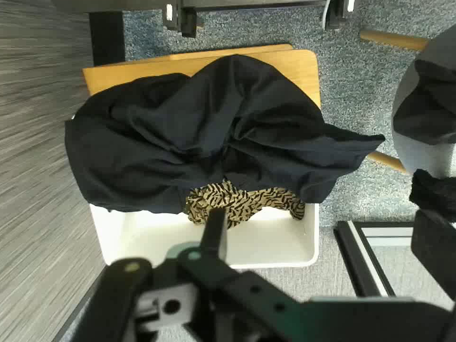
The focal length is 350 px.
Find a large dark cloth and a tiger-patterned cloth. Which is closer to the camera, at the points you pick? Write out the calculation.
Large dark cloth: at (216, 133), depth ≈ 51.1 cm
Tiger-patterned cloth: at (221, 199), depth ≈ 67.4 cm
Depths: 51.1 < 67.4
Closer: large dark cloth
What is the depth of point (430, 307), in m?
0.094
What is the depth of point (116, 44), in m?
1.225
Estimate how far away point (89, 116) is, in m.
0.475
